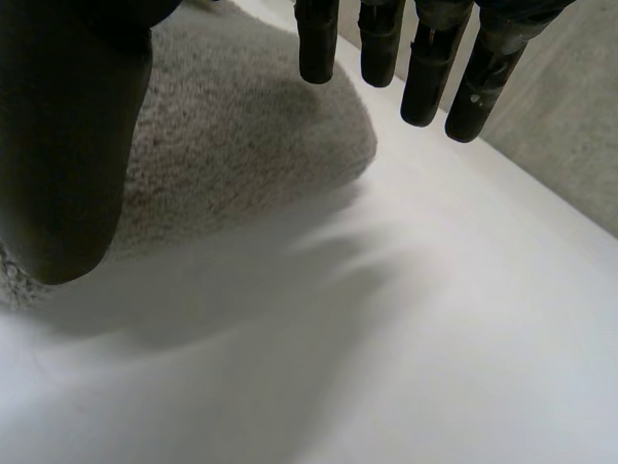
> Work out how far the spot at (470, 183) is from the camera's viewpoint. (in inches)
about 18.1 inches
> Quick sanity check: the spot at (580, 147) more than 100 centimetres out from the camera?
no
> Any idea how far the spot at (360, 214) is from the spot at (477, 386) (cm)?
about 15.0 centimetres
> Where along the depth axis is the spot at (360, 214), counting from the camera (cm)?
about 33.5 centimetres
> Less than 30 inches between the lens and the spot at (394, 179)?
yes
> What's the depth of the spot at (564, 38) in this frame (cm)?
about 52.4 centimetres
